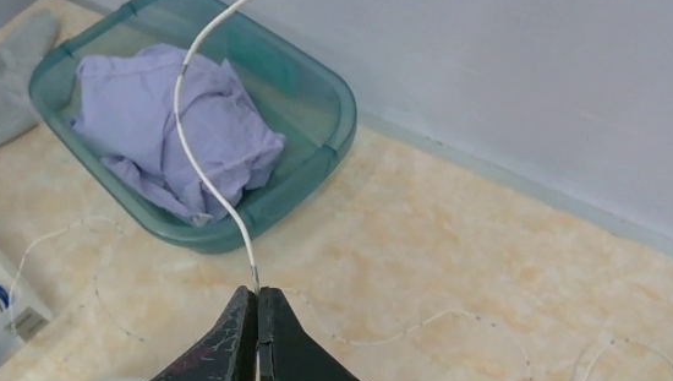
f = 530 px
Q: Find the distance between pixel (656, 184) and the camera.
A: around 51.3 centimetres
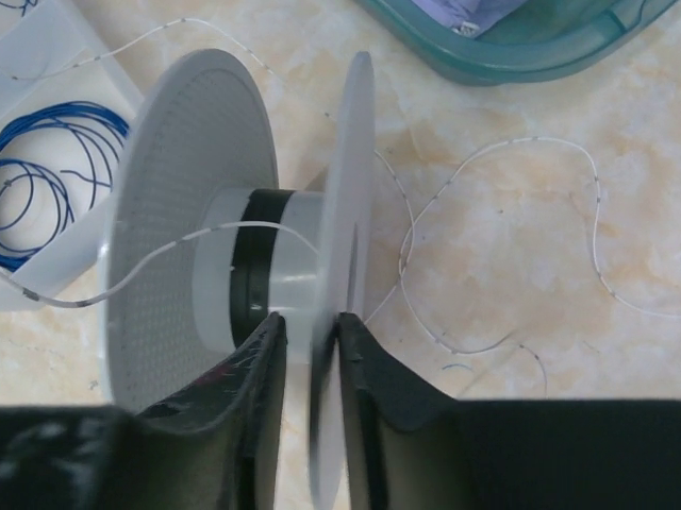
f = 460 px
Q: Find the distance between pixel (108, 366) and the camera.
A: around 14.0 centimetres
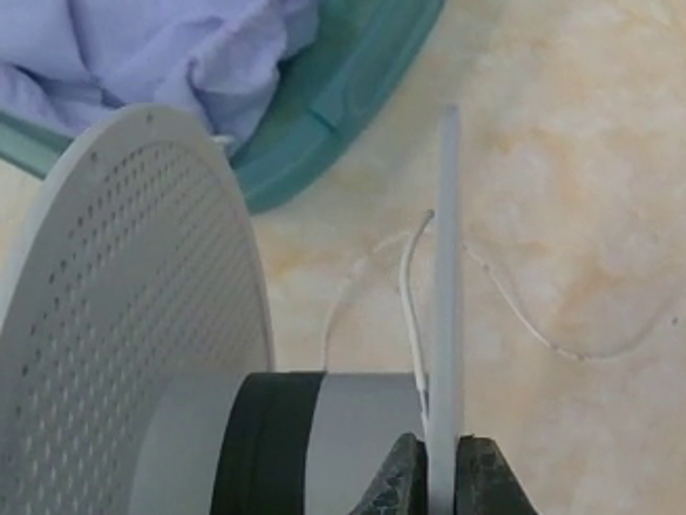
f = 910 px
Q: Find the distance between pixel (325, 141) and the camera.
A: around 38.0 centimetres
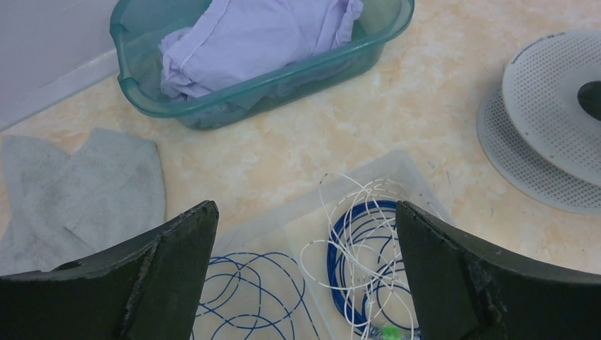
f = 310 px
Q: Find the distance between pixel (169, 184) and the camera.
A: around 37.9 centimetres
